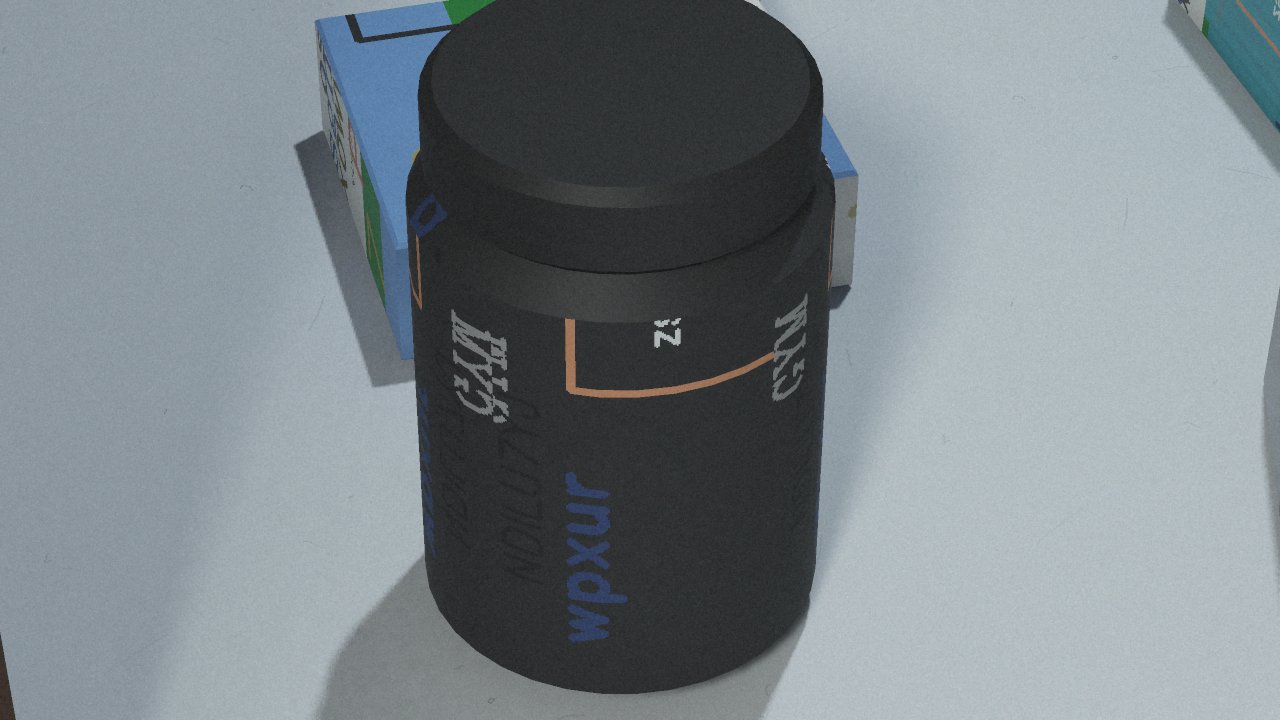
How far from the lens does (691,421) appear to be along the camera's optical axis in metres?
0.442

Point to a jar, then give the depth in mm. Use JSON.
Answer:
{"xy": [620, 335], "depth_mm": 430}

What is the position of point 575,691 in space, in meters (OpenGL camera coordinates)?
(-0.010, -0.052, -0.483)

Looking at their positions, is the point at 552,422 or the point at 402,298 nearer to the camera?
the point at 552,422

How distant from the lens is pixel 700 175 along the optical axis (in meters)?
0.421

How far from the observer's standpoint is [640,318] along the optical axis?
0.428 metres

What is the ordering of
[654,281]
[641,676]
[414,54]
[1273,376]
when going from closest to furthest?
[654,281]
[641,676]
[1273,376]
[414,54]

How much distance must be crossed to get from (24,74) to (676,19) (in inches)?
8.23

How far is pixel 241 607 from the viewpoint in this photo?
1.633ft

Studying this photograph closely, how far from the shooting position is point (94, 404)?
53.7 cm

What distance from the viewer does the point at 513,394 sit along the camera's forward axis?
0.442 m

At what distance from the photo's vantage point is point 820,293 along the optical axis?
0.450 meters

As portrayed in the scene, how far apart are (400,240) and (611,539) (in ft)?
0.319

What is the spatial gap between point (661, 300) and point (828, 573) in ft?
0.300

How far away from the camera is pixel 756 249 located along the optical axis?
17.11 inches

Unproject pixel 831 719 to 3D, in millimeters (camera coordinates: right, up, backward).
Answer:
(30, -56, -479)

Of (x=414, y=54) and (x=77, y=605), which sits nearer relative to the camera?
(x=77, y=605)

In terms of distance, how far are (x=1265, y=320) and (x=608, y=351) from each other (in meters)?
0.172
